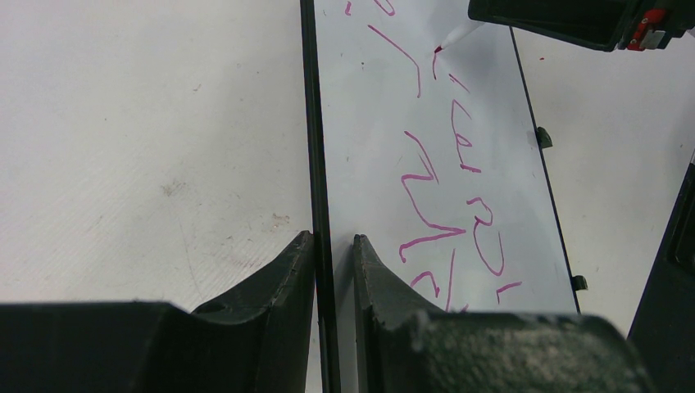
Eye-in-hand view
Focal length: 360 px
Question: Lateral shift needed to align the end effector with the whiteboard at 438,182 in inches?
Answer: 2.3 inches to the right.

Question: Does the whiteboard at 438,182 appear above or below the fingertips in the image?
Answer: Above.

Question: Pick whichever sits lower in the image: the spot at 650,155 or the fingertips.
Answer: The fingertips.

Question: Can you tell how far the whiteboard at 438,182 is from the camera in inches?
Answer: 8.0 inches.

